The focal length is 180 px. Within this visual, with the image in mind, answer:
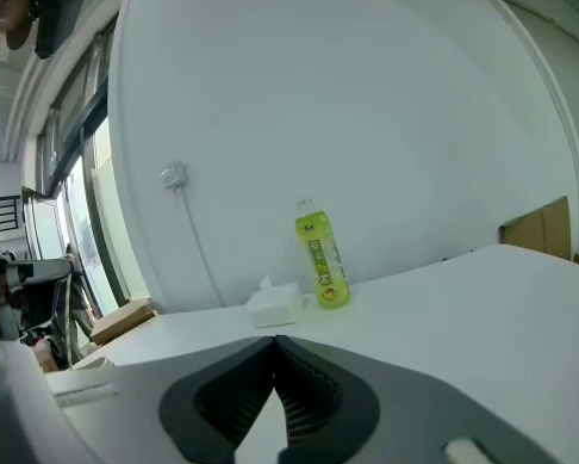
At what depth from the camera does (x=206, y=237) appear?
61.2cm

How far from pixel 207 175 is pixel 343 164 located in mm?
447

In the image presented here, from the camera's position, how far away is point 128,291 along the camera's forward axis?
1181 millimetres

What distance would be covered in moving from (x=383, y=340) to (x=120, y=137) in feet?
3.98

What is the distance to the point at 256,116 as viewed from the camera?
53.7cm

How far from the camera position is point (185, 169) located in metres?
0.60

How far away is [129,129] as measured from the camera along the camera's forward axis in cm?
62.8

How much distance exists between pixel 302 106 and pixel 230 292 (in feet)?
2.21

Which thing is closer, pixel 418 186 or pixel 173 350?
pixel 173 350

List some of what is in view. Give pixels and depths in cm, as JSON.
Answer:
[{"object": "yellow-green bottle", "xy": [318, 258], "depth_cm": 31.2}, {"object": "white tissue box", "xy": [274, 303], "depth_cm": 31.6}]

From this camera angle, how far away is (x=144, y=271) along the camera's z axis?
663mm

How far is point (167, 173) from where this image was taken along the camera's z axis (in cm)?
59.8

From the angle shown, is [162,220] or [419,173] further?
[162,220]

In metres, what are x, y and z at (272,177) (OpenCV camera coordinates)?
(-0.052, -0.170, 0.551)

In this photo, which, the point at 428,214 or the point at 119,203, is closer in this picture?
the point at 428,214

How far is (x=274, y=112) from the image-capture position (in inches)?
20.74

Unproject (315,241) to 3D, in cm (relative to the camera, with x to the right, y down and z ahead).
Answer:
(4.4, 1.6, 30.9)

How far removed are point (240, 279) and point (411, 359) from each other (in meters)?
0.55
